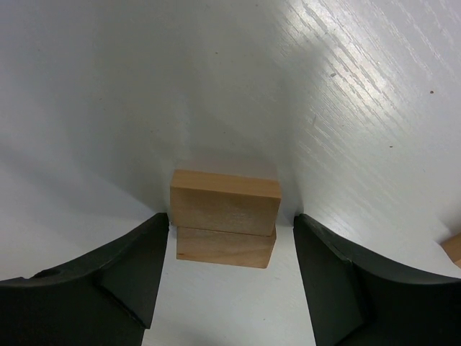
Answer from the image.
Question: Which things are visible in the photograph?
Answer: The photograph shows light brown wooden blocks, a pale glossy surface and two black gripper fingers.

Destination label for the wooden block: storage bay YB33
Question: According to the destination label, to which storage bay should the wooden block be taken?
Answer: The wooden block should be taken to storage bay YB33.

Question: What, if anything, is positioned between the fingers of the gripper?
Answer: Light brown wooden blocks

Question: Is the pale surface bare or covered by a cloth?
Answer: The pale surface is bare, with no cloth covering it.

